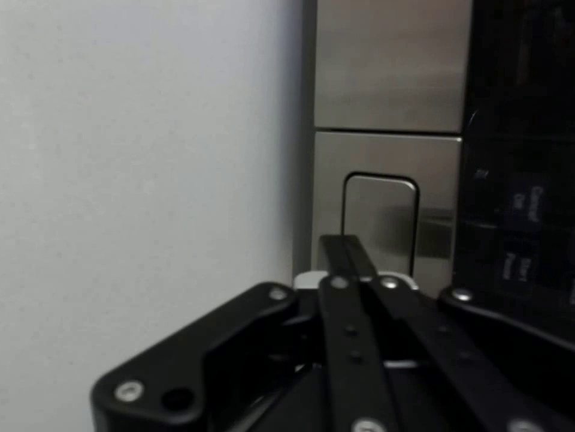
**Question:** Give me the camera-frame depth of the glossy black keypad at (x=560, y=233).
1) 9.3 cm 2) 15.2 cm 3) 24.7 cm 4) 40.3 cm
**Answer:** 2

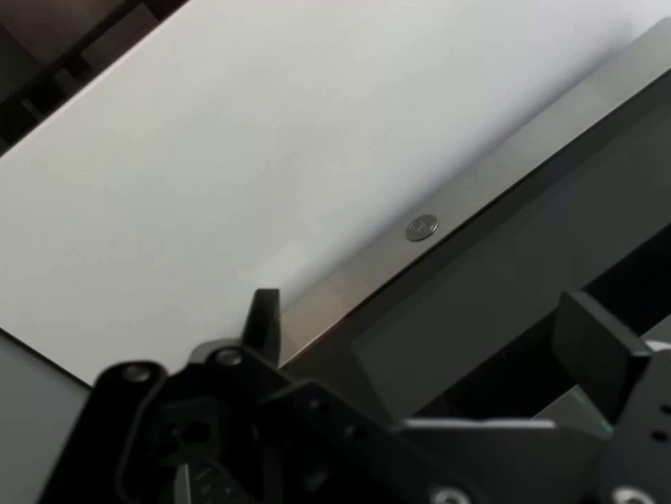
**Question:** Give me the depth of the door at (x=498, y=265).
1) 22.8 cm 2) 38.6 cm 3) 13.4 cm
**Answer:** 2

